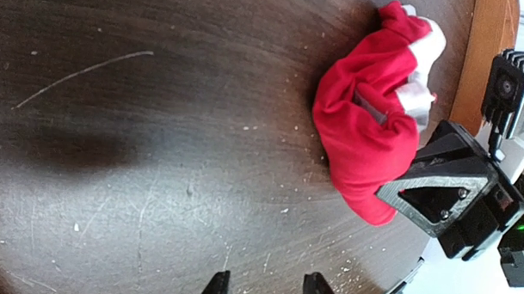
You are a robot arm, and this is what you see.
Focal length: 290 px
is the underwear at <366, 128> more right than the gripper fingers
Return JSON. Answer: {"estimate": true}
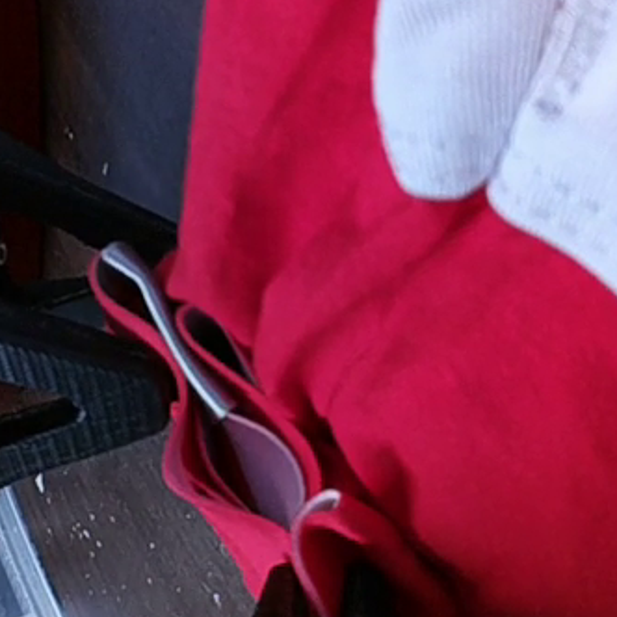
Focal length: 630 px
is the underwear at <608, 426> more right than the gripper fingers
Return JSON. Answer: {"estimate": true}
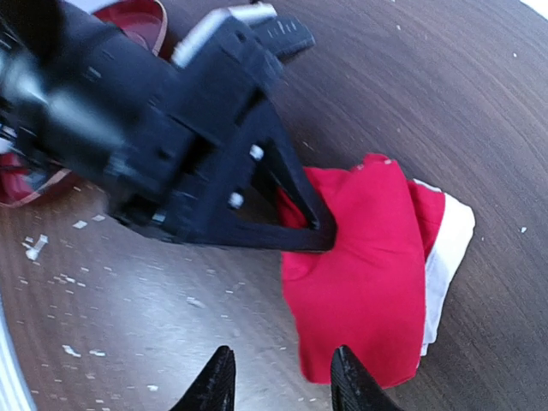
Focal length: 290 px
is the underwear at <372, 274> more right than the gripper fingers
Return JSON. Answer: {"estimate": true}
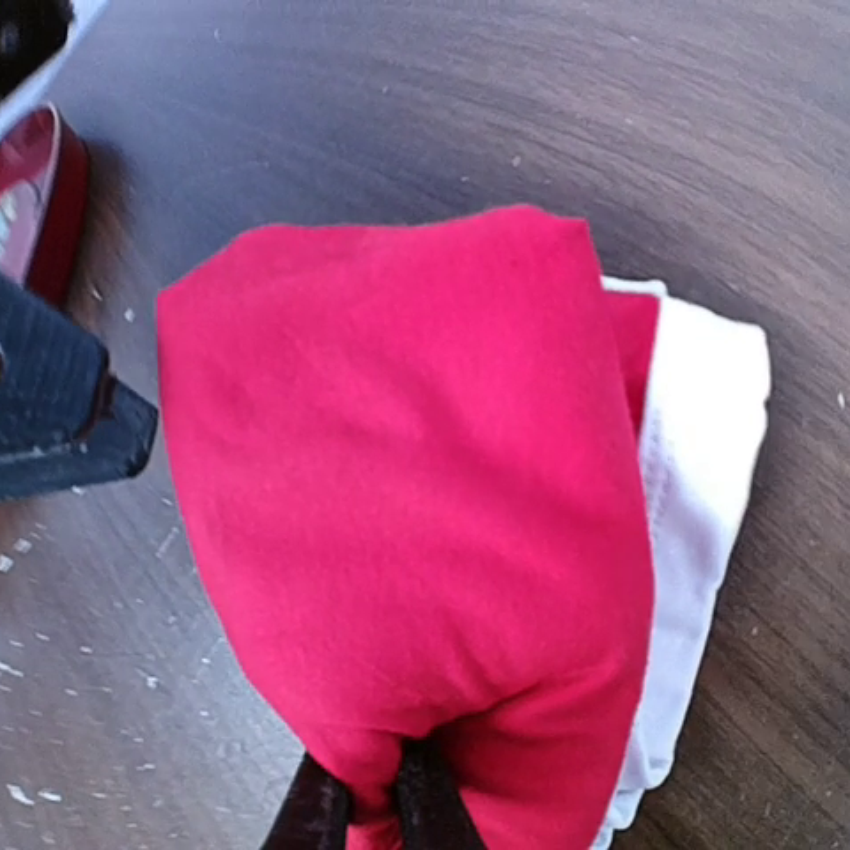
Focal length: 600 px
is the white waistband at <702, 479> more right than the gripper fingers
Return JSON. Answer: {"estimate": true}
